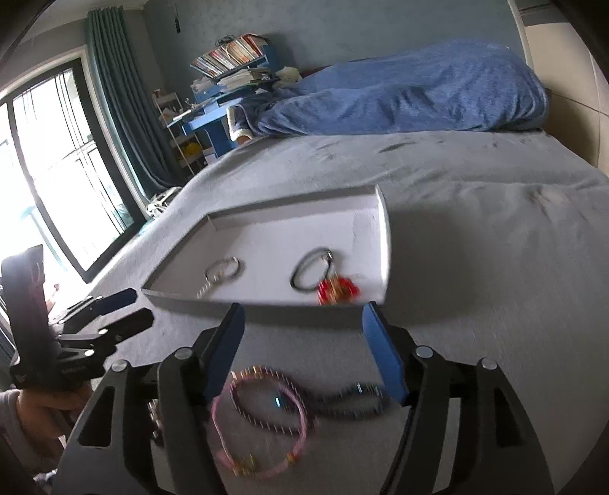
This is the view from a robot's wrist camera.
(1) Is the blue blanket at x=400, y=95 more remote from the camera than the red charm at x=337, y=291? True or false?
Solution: true
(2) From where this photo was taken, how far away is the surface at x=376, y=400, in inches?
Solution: around 5.0 inches
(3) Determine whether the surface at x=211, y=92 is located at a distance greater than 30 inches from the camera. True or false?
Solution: true
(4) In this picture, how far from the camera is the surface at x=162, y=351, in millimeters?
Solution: around 210 millimeters
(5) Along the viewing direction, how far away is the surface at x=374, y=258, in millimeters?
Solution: around 234 millimeters
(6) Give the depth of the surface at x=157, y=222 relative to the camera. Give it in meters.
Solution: around 0.551 meters
